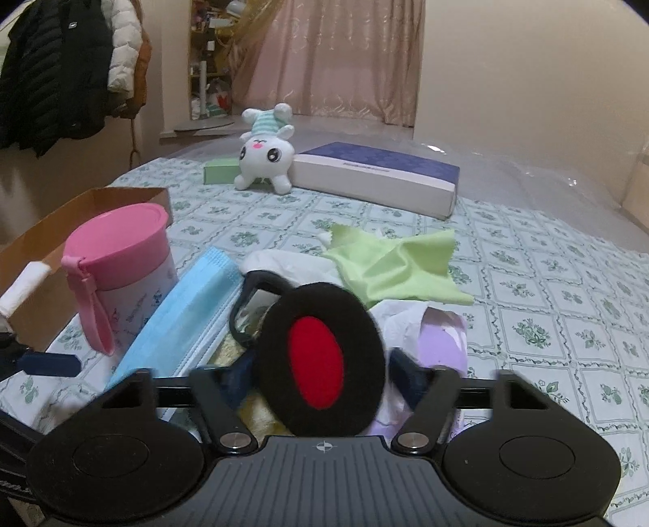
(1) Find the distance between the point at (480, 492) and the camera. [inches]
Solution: 1.6 inches
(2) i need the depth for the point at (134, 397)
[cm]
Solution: 7.8 centimeters
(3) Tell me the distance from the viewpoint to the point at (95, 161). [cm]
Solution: 122.7 centimeters
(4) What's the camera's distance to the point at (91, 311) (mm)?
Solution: 165 millimeters
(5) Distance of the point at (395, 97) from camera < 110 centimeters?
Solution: Nope
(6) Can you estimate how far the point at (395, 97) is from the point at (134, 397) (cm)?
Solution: 214.6 centimeters
